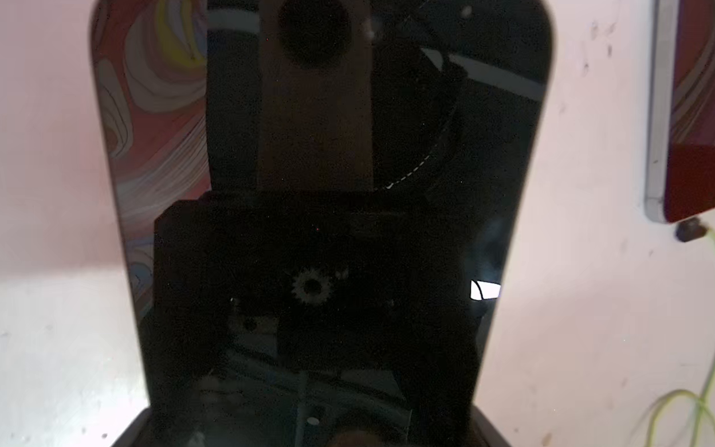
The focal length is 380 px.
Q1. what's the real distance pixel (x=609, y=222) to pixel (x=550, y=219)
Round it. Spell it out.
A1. four centimetres

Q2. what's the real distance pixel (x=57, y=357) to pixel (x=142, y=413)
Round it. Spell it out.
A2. six centimetres

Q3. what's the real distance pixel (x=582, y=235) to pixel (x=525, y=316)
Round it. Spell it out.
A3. five centimetres

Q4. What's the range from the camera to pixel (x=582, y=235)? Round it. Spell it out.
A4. twenty-two centimetres

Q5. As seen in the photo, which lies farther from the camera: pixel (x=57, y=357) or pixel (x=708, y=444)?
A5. pixel (x=708, y=444)

